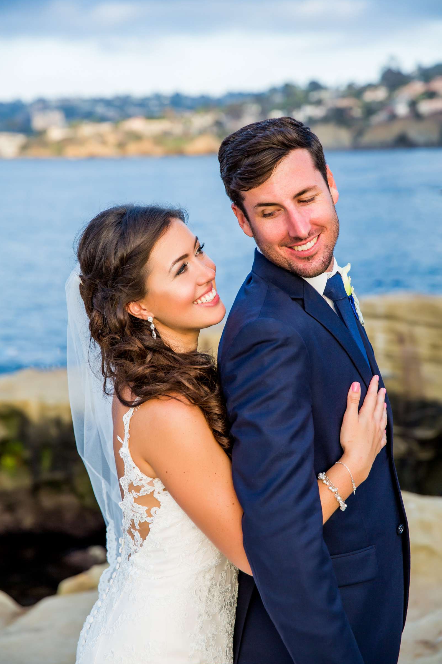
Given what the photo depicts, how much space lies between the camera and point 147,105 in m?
51.7

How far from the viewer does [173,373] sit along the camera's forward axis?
1869mm

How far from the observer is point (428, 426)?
6598 millimetres

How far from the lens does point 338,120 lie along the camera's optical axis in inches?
1431

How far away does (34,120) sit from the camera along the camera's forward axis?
46.3m

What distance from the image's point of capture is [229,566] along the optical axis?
2.00 metres

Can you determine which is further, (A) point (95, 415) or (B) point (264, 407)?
(A) point (95, 415)

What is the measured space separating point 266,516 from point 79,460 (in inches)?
193

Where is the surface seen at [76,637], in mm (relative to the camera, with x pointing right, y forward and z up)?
(-796, 3571, -1682)

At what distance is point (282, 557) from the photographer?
147 centimetres

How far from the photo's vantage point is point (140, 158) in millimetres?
56410

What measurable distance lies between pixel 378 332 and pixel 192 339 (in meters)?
5.04

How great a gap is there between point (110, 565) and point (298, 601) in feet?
3.50

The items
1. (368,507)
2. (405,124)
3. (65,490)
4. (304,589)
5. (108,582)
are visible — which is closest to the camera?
(304,589)

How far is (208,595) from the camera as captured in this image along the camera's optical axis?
1.94m

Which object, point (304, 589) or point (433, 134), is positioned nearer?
point (304, 589)

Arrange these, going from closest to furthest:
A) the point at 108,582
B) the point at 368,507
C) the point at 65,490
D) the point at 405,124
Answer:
the point at 368,507 → the point at 108,582 → the point at 65,490 → the point at 405,124

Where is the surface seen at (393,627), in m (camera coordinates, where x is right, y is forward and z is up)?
(0.48, 1.80, -0.82)

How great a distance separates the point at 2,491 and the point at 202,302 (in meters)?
4.86

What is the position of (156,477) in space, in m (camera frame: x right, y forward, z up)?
(-0.19, 1.87, -0.42)

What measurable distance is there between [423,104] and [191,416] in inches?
1505

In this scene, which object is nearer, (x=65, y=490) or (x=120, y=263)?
(x=120, y=263)

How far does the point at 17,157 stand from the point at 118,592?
2120 inches
